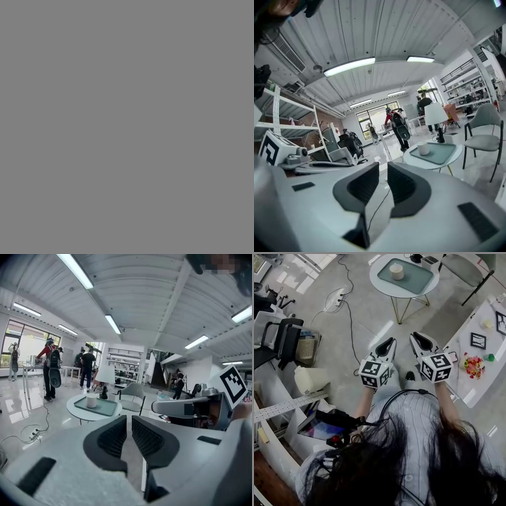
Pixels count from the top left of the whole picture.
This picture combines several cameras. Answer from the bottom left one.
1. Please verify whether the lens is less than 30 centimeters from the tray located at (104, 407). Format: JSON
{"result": false}
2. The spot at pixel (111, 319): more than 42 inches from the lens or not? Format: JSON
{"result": true}
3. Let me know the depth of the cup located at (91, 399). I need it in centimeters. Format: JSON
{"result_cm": 53.3}
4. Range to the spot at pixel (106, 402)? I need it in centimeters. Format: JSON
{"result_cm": 71.2}
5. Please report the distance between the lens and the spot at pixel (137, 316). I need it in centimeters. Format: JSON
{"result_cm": 200.9}
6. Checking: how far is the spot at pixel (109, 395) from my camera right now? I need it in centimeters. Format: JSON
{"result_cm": 73.8}
